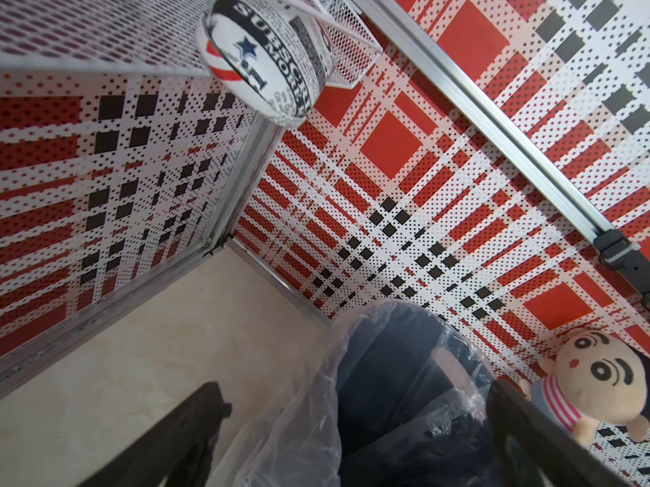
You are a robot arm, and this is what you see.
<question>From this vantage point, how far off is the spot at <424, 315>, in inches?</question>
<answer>10.9 in.</answer>
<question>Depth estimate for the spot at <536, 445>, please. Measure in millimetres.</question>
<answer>64 mm.</answer>
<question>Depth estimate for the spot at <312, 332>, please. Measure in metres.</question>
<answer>0.549 m.</answer>
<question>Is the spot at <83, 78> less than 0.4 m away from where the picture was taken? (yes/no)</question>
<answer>Yes.</answer>
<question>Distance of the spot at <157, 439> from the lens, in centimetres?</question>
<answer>7.5 cm.</answer>
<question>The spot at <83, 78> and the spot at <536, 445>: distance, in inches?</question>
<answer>12.1 in.</answer>
